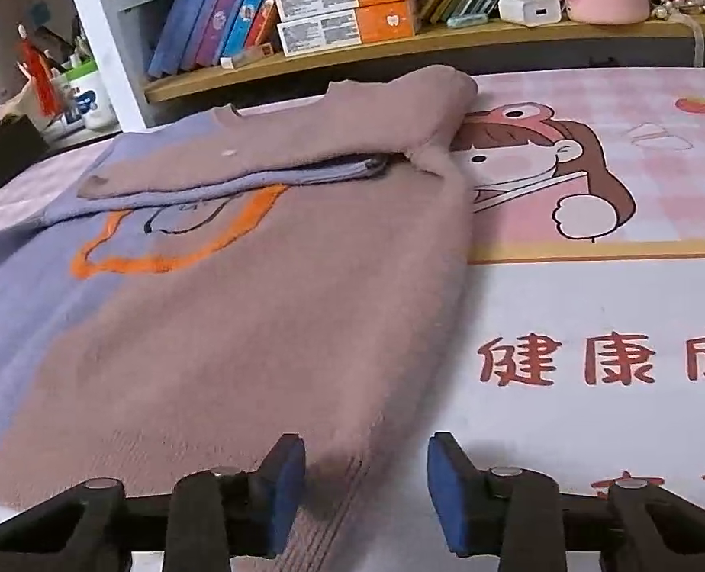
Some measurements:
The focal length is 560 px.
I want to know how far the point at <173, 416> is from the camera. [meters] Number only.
0.193
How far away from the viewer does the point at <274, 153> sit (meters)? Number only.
0.379
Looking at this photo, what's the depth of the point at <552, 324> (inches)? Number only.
8.1
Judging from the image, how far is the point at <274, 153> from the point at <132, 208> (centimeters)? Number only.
11.4
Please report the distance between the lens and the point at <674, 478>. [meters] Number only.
0.138
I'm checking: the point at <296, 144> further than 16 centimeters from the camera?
Yes.
